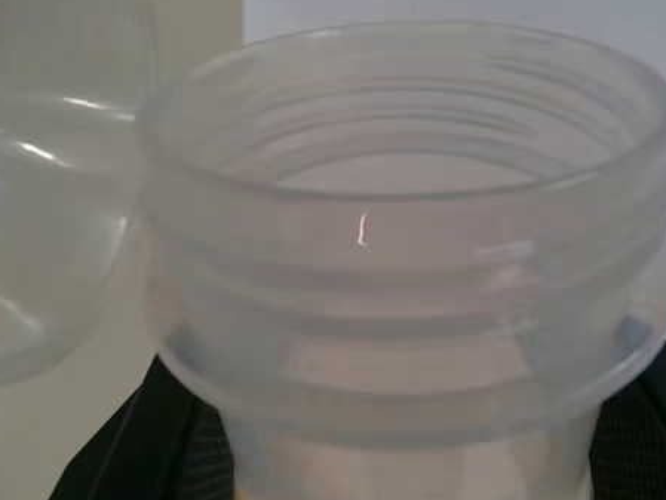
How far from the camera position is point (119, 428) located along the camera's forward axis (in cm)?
6.6

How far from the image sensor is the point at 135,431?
0.064m

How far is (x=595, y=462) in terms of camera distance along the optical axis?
7.2 centimetres

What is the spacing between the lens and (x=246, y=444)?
71 millimetres

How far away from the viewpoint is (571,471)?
0.072 meters
